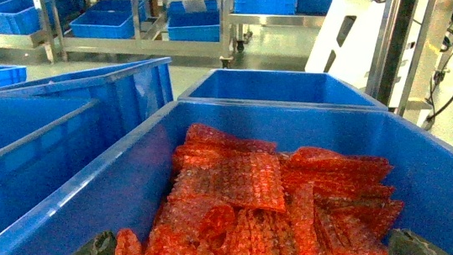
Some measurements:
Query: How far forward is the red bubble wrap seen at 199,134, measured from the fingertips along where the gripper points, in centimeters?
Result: 40.4 cm
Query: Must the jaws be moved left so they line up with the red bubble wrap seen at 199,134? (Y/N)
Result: Y
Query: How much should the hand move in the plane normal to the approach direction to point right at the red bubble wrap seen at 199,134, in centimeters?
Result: left 4.5 cm and down 14.7 cm
